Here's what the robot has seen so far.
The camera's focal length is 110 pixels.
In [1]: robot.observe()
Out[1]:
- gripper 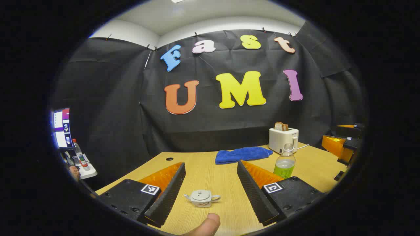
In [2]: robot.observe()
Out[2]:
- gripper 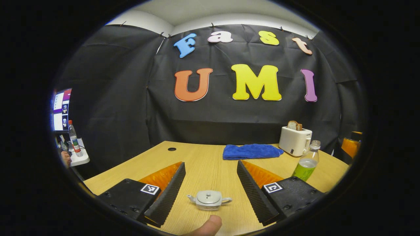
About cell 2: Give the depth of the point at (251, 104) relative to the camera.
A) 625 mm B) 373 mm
A
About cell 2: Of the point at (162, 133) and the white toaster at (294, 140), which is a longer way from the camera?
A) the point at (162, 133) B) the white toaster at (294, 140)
A
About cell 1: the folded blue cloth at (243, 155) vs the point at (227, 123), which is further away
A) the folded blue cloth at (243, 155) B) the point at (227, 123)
B
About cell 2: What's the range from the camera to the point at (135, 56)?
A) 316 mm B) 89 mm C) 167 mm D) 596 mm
D
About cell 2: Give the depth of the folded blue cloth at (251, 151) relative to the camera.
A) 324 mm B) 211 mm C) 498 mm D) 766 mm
C
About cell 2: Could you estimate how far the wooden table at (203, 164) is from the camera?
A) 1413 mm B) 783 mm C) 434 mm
C
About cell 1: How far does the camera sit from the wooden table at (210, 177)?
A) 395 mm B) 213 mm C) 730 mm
A
